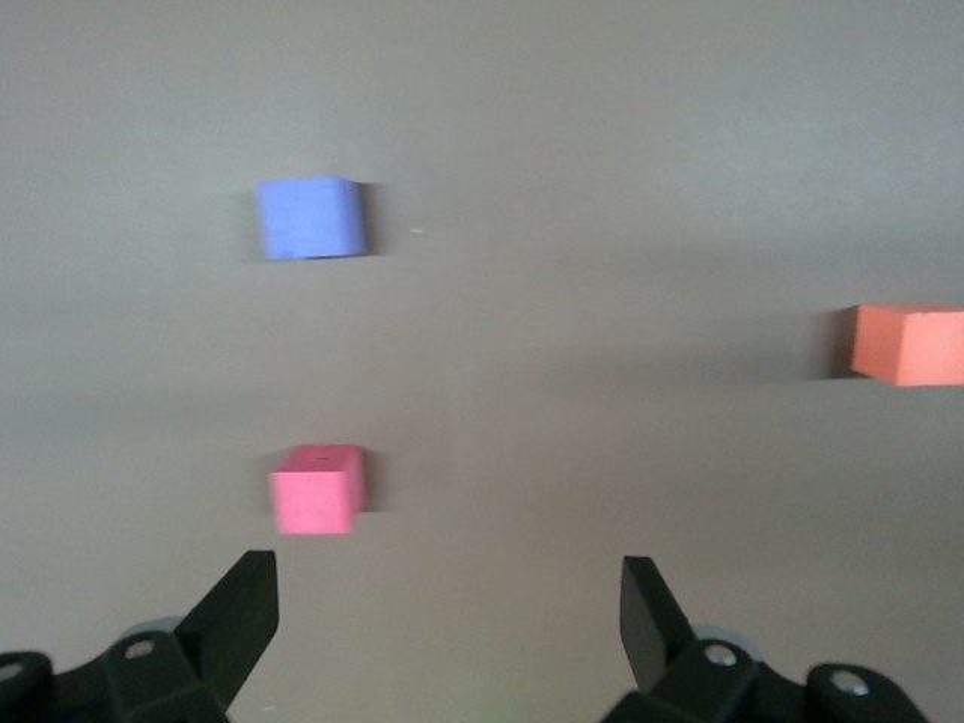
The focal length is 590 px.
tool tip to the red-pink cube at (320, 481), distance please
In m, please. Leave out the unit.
0.360
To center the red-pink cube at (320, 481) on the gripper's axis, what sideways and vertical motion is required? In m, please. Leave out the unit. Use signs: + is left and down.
(+0.132, +0.064)
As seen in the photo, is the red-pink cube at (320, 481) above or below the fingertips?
above
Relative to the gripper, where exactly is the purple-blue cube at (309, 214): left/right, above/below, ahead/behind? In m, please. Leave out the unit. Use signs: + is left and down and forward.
(+0.125, -0.154, +0.293)
